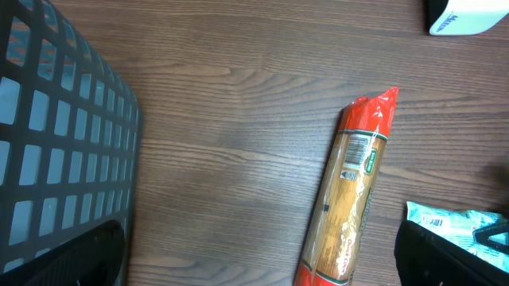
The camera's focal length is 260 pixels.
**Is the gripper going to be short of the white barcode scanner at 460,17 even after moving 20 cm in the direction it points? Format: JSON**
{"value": true}

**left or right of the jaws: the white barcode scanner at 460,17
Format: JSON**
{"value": "right"}

